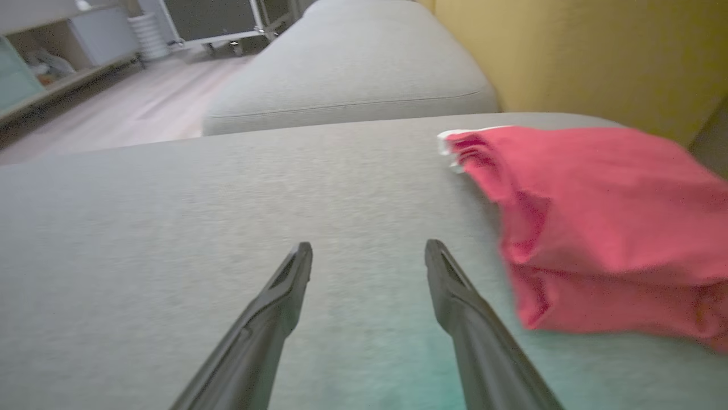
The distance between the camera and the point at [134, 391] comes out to 0.128 m.
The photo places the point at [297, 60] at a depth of 0.578 m.
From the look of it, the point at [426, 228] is 0.185 m from the camera.
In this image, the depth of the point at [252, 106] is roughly 0.496 m.
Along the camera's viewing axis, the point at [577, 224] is 0.115 m out.
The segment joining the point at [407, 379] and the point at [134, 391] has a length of 0.129 m.
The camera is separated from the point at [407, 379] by 0.124 m.
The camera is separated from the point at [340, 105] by 0.476 m.
